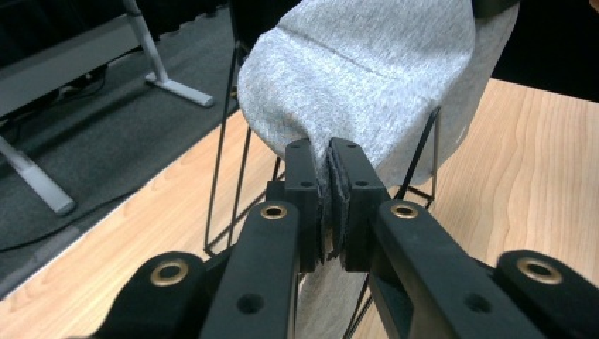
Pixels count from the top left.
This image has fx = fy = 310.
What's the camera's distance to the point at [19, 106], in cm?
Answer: 122.5 cm
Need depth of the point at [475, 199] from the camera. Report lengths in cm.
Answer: 33.5 cm
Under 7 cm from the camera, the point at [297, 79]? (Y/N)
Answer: N
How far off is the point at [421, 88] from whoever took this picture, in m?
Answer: 0.166 m
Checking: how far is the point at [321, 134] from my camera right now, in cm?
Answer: 12.6 cm
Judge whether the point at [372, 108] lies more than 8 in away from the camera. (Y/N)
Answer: N
